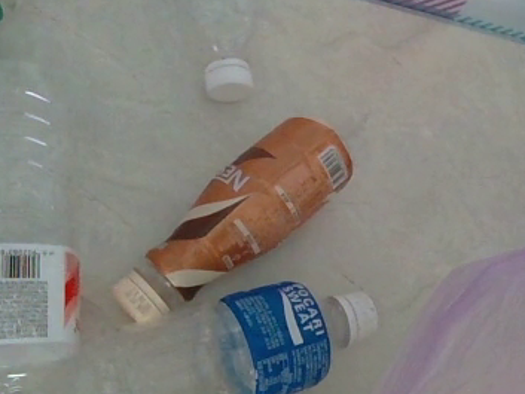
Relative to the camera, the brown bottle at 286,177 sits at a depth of 348 millimetres.
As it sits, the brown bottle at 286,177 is 64 millimetres tall.
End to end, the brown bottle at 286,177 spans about 161 millimetres.
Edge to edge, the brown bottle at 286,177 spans 50 millimetres.
